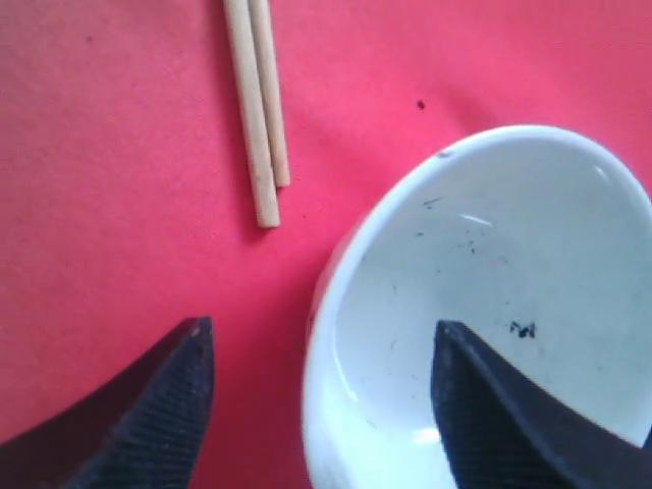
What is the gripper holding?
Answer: The gripper doesn't appear to be holding anything, though one finger is over the white bowl.
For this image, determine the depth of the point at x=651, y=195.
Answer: It's about 9.0 inches away.
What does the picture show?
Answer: A shiny white bowl with small dark marks inside sits on a red surface near a pair of thin wooden sticks that look like chopsticks, with two dark gripper fingers at the bottom of the view.
